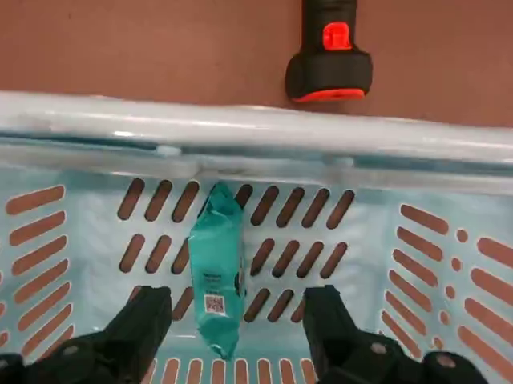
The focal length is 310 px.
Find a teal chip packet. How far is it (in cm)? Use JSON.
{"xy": [216, 252], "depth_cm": 21.9}
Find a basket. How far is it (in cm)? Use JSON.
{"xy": [390, 211], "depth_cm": 26.7}
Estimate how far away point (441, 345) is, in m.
0.204
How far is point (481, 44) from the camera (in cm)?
24.8
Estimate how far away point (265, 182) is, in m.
0.259
